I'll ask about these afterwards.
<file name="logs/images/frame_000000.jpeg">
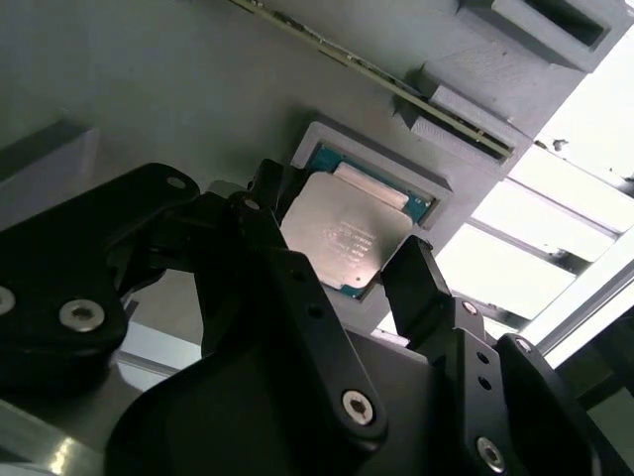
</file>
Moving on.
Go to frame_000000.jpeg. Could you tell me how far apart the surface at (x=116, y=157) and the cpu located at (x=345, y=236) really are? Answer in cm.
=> 9 cm.
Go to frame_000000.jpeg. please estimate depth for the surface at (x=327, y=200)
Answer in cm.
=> 14 cm.
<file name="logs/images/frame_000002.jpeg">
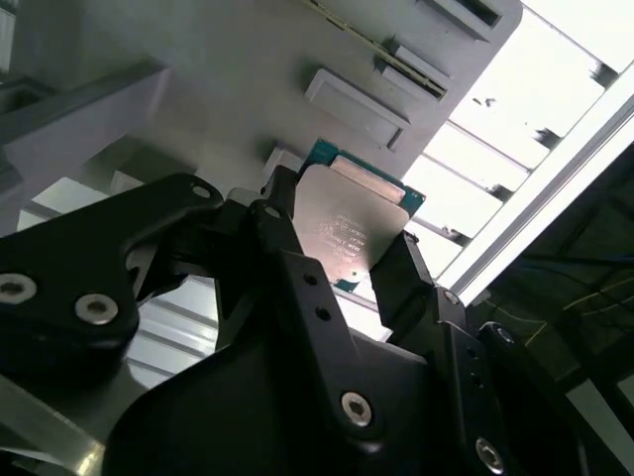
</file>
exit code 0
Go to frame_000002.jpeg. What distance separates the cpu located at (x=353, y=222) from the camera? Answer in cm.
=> 14 cm.
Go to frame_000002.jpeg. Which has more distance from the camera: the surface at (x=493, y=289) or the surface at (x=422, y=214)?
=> The surface at (x=493, y=289).
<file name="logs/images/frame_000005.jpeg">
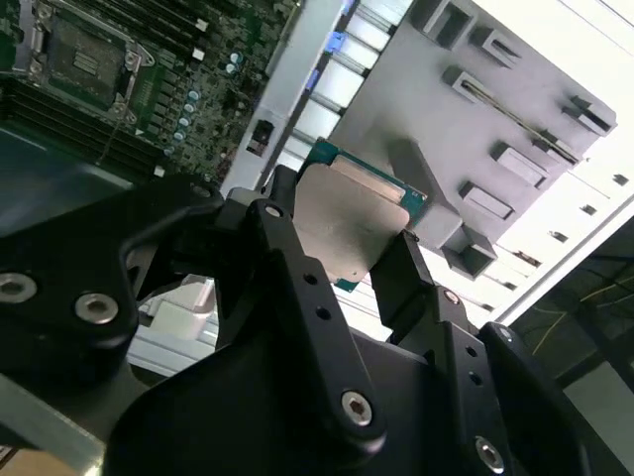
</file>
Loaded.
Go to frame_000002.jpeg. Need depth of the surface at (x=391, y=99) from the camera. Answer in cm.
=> 21 cm.
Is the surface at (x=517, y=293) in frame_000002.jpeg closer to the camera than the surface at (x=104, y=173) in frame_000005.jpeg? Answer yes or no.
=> No.
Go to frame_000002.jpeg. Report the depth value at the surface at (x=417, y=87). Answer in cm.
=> 19 cm.
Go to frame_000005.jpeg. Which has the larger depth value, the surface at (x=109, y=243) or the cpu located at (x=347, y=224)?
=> The cpu located at (x=347, y=224).
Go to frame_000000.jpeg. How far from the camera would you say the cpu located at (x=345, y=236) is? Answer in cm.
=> 15 cm.
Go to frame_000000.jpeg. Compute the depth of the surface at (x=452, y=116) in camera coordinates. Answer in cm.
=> 11 cm.
